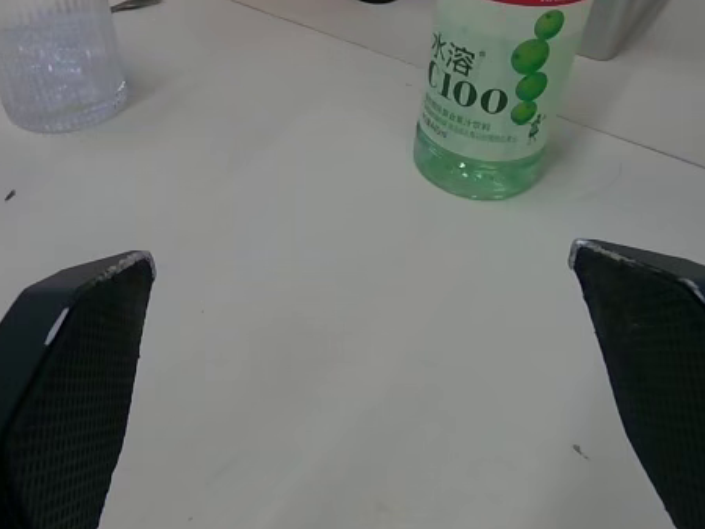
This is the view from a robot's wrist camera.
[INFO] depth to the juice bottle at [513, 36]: 24.3 centimeters
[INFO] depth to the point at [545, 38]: 24.0 centimeters
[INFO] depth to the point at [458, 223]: 28.7 centimeters
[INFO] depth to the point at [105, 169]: 29.9 centimeters
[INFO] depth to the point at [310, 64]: 37.9 centimeters
